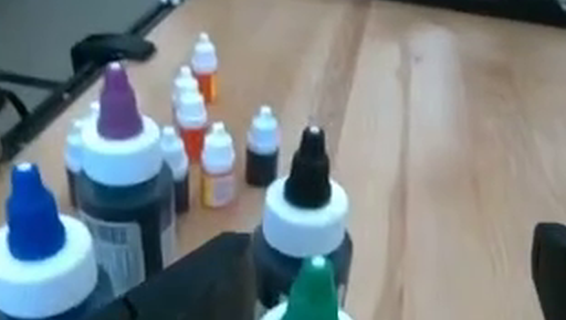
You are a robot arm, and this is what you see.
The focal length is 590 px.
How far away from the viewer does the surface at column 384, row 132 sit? 41.1 centimeters
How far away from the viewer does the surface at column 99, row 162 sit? 20.8 centimeters
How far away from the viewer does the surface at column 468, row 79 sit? 49.3 centimeters
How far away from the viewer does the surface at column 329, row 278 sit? 13.1 centimeters
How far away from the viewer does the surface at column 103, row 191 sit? 21.4 centimeters
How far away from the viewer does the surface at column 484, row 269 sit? 30.2 centimeters
